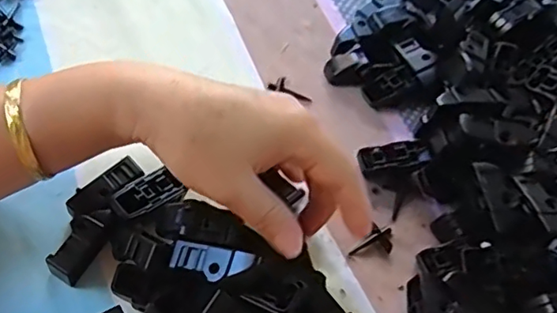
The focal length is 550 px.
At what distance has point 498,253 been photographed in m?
0.332

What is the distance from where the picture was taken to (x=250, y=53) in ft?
1.385

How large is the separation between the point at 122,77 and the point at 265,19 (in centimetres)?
21.5

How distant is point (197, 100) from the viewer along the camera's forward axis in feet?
0.827

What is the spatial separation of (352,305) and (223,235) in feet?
0.292

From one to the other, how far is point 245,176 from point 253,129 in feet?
0.076

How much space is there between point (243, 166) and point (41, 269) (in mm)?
140

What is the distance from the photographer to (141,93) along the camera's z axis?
0.818ft

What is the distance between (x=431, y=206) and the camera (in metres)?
0.381

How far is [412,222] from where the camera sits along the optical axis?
0.371 meters

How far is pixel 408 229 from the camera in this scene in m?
0.366

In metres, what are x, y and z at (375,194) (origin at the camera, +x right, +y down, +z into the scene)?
(0.058, 0.026, 0.374)

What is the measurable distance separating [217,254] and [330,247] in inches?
3.60

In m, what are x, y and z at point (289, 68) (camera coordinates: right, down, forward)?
(0.004, -0.062, 0.422)

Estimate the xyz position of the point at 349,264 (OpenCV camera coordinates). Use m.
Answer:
(0.040, 0.066, 0.342)

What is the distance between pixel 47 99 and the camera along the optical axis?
249 mm

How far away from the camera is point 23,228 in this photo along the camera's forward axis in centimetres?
30.7
